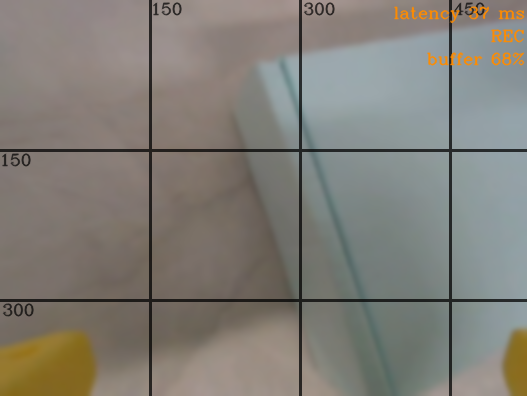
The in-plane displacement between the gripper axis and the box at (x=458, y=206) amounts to 2.0 inches to the right and 0.5 inches up.
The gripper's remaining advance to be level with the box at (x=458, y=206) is 1.8 inches.
